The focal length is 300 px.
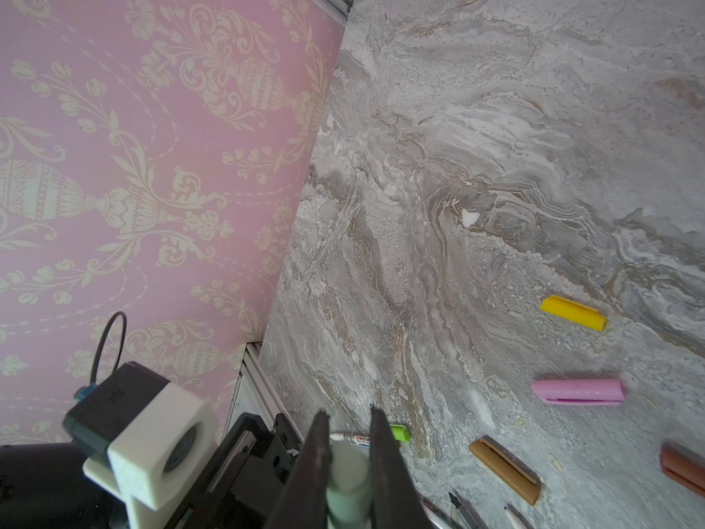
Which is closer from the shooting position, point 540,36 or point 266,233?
point 540,36

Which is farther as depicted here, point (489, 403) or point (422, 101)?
point (422, 101)

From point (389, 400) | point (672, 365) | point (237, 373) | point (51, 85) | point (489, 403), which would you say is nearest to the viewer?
point (672, 365)

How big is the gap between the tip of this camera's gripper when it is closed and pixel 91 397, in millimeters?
106

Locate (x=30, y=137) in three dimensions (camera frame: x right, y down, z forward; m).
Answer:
(-0.461, -0.170, 0.412)

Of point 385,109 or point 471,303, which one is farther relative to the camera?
point 385,109

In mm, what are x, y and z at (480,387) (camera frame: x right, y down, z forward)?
(124, 111, 292)

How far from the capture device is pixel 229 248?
627 millimetres

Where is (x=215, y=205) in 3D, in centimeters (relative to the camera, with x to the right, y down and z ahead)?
(-27.3, -11.1, 58.4)

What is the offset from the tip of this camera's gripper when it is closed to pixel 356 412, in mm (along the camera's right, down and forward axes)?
(8, 142, 317)

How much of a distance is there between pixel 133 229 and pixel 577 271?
63.7 centimetres

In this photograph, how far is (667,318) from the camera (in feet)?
0.671

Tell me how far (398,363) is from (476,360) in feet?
0.329

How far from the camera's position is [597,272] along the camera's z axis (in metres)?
0.235

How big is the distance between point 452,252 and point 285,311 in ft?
1.223

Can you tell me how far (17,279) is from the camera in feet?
1.476

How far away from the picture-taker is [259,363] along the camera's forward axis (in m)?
0.655

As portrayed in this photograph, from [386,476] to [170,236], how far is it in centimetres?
60.8

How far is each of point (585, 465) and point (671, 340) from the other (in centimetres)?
10.5

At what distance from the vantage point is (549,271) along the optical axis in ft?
0.854

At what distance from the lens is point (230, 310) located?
0.670 meters

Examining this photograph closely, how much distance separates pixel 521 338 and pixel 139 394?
0.283m

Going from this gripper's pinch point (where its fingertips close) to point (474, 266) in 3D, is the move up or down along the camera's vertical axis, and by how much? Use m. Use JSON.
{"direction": "up", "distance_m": 0.047}

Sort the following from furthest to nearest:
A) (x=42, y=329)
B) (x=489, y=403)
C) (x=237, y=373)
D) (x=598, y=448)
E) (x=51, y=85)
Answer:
1. (x=237, y=373)
2. (x=42, y=329)
3. (x=51, y=85)
4. (x=489, y=403)
5. (x=598, y=448)

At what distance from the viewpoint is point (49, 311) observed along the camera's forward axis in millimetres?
484

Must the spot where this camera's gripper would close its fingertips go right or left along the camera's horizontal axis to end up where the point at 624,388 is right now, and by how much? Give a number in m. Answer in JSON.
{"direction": "right", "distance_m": 0.197}

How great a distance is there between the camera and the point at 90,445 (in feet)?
0.364
